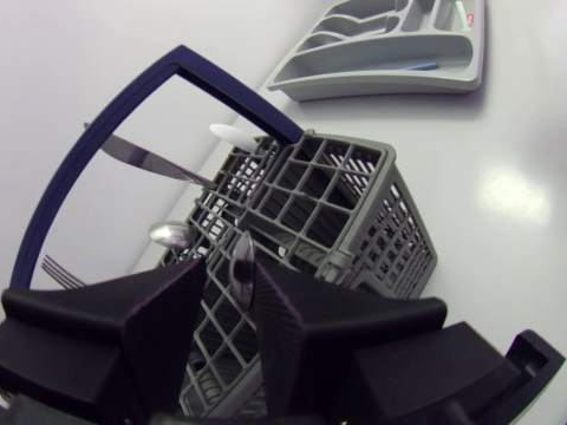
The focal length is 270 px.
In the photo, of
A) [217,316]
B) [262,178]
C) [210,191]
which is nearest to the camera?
[217,316]

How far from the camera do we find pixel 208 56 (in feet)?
1.881

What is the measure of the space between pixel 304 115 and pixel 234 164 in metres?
0.259

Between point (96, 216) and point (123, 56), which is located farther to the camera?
point (96, 216)

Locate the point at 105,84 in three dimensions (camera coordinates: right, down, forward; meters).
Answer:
(-0.394, -0.291, 0.457)

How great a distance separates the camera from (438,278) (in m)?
0.170

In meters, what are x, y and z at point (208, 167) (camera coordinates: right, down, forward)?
(-0.172, -0.105, 0.596)

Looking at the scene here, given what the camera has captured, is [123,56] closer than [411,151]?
No

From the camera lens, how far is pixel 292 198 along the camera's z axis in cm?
13.2

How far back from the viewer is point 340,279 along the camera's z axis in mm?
99

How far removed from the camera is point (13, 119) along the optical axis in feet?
1.118

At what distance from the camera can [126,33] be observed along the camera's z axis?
1.456 feet

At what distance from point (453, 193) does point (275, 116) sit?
15.9cm

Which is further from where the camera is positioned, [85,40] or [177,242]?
[85,40]

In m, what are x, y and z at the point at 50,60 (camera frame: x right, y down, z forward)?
(-0.512, -0.342, 0.355)

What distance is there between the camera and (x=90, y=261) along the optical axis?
0.540 metres

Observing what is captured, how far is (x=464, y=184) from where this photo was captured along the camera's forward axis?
186mm

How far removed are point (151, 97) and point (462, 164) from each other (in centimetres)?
61.5

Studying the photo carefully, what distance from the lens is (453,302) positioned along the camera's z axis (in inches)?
6.00

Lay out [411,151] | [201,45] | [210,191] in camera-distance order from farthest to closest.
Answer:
[201,45]
[411,151]
[210,191]

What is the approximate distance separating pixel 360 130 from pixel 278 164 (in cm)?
19.6

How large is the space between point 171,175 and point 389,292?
0.590 ft

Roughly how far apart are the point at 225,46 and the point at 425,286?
685 millimetres
